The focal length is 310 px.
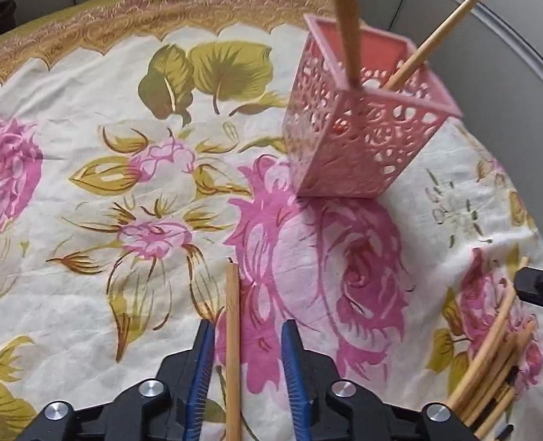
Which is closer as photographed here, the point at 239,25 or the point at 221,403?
the point at 221,403

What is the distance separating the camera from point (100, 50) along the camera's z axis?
25.7cm

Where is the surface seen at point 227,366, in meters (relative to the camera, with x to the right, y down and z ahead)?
(-0.023, 0.078, 0.153)

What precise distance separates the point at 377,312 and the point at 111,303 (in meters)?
0.16

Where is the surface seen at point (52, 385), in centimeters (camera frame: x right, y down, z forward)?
(-12.2, 8.9, 12.5)

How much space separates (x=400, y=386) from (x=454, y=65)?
776 millimetres

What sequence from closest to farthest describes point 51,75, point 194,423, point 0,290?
point 194,423 → point 0,290 → point 51,75

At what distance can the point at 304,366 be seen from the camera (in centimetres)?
8.7

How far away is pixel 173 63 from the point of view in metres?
0.26

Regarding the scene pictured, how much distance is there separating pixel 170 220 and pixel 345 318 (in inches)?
4.87

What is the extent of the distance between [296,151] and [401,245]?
0.10 meters

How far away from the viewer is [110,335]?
14.8cm

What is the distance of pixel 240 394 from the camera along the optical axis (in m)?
0.15

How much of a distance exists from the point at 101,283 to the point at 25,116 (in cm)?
17.9

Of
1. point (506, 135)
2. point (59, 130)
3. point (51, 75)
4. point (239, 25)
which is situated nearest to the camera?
point (59, 130)

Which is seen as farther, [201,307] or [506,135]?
[506,135]

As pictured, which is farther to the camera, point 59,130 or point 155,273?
point 59,130

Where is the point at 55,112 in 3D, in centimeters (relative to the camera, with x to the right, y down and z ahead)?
(-18.1, -9.9, 21.1)

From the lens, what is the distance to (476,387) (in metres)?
0.17

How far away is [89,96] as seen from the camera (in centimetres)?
22.4

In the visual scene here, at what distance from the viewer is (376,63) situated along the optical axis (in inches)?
7.38

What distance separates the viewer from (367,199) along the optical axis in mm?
229

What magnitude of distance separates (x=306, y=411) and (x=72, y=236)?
6.82 inches
